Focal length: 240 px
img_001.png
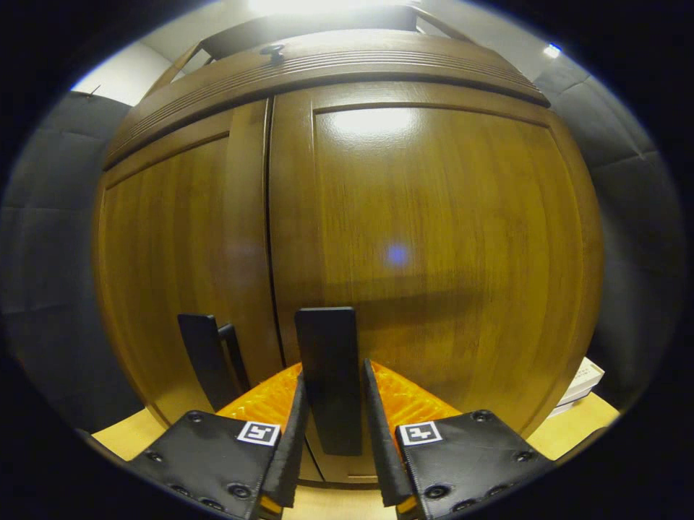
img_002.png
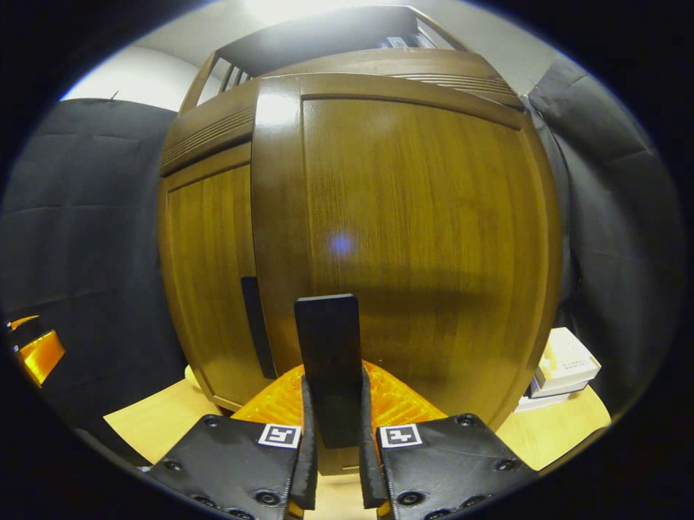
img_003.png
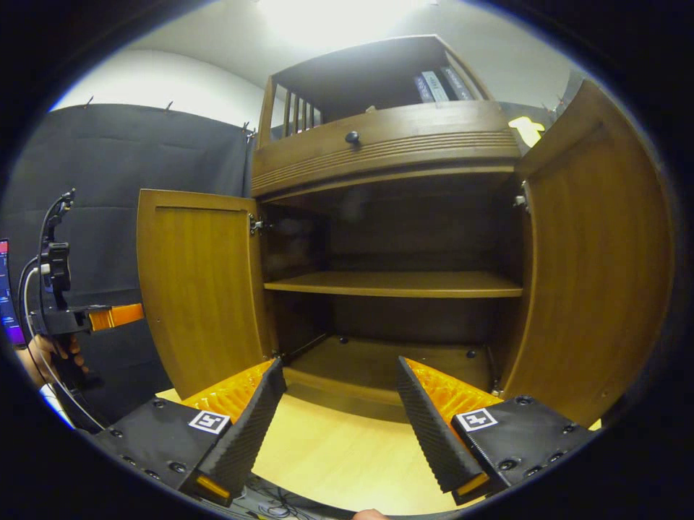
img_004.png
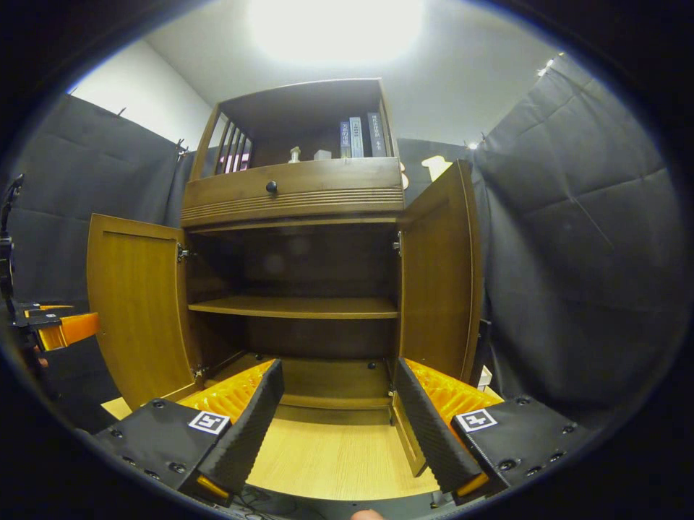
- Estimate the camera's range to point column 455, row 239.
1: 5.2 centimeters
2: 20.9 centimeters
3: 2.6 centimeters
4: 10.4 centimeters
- 2
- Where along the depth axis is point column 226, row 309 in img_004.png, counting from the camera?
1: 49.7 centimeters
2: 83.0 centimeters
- 1
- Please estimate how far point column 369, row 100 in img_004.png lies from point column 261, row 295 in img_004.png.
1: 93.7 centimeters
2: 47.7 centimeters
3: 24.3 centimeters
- 1
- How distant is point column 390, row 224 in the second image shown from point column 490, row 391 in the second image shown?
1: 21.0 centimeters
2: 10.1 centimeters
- 1
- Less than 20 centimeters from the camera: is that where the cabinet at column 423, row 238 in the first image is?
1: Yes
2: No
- 1
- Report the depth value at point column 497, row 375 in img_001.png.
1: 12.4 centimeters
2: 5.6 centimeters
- 1
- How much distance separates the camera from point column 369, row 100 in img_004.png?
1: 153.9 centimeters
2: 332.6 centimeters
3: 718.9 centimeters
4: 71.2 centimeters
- 4
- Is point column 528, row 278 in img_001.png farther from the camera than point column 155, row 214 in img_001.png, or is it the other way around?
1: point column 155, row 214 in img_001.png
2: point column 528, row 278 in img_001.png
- 1
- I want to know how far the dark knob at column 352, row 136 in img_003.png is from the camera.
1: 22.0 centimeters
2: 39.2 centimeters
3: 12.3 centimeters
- 2
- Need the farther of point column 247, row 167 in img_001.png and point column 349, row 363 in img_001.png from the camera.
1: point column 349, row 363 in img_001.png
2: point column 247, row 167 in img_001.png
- 2
